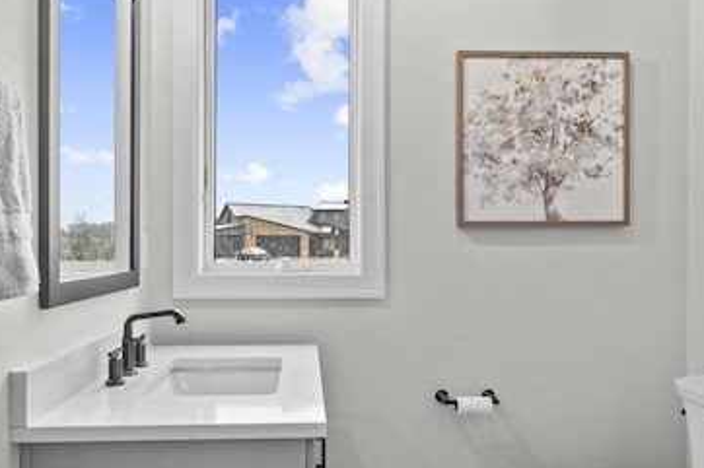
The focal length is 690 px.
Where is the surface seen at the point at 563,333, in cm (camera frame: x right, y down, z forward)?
(71, 34, 237)

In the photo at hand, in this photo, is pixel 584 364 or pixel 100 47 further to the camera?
pixel 584 364

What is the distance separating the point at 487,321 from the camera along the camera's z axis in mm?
2338

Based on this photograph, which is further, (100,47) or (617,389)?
(617,389)

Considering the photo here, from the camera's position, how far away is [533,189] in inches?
92.6

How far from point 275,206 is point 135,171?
525 mm

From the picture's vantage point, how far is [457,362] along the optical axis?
2.33m

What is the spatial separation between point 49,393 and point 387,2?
63.6 inches

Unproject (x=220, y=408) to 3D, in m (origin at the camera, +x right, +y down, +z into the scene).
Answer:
(-0.27, 0.36, 1.41)

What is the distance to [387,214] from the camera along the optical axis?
232 cm

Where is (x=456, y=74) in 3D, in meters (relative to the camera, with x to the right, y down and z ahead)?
(0.35, -0.53, 2.34)

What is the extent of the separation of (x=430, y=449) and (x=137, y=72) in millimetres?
1533

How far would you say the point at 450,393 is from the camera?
2.32 meters

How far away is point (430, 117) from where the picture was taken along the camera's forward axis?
2.33 meters

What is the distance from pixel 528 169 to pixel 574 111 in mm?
254

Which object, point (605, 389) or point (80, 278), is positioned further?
point (605, 389)

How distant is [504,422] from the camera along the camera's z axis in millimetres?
2337

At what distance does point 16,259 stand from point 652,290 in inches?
82.0

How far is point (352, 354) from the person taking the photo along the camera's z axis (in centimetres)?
229

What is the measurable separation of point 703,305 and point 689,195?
378mm

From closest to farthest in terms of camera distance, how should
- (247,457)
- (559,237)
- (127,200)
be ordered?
(247,457), (127,200), (559,237)

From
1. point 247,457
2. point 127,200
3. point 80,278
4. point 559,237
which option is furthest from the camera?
point 559,237

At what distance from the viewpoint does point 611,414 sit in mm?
2369
